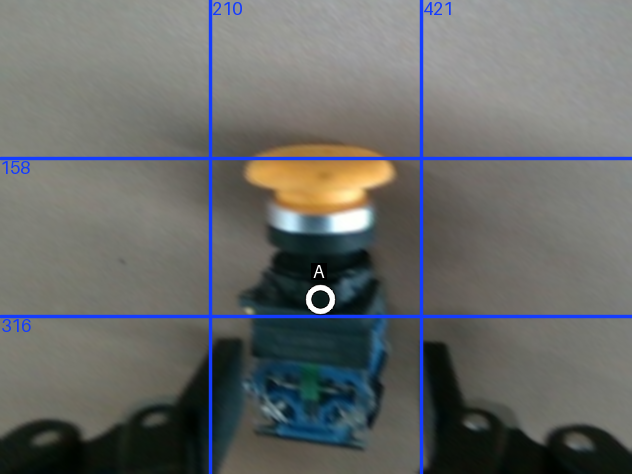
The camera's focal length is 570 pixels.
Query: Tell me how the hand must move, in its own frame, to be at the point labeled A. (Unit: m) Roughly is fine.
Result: left: 0.00 meters, up: 0.03 meters, back: 0.01 meters
